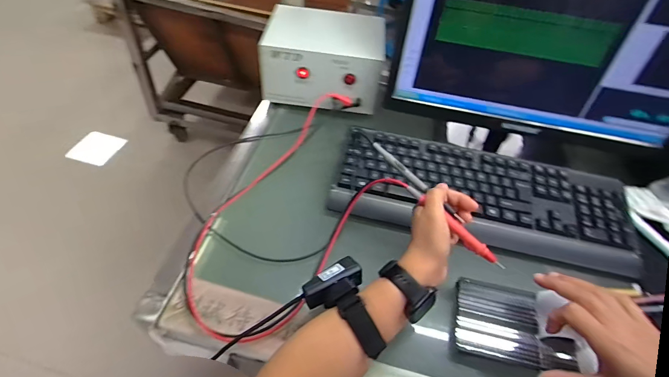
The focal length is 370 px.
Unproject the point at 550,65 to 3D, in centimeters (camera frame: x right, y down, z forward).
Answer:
(38.1, -21.6, 65.0)

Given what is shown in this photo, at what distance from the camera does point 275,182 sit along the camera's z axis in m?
0.668

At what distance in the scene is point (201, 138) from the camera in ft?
5.428

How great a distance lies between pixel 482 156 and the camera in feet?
1.961

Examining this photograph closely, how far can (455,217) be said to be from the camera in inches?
17.33

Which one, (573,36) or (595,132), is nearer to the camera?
(573,36)

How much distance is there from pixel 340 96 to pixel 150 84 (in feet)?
3.454

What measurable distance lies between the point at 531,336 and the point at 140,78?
4.758 ft

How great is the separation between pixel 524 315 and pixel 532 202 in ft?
0.603

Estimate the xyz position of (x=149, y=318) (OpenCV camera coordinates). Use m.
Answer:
(-0.215, 0.150, 0.428)

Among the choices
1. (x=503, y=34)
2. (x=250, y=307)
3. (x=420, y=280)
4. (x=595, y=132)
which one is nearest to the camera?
(x=420, y=280)

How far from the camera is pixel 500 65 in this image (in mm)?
855

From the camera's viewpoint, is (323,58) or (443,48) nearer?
(323,58)

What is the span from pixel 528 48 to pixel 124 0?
1.162 m

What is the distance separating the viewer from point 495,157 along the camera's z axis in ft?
1.943

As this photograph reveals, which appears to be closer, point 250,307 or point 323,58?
point 250,307

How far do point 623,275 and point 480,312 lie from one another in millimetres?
239

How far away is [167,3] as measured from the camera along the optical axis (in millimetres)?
1192

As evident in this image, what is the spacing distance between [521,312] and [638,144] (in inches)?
14.91

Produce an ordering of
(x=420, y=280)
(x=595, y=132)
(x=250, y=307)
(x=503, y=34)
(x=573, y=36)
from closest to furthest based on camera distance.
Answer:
(x=420, y=280), (x=250, y=307), (x=573, y=36), (x=595, y=132), (x=503, y=34)

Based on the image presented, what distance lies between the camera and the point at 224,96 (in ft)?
6.334

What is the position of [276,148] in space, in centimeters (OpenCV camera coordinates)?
(-10.0, -6.9, 63.5)

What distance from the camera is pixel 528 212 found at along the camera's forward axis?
535 mm
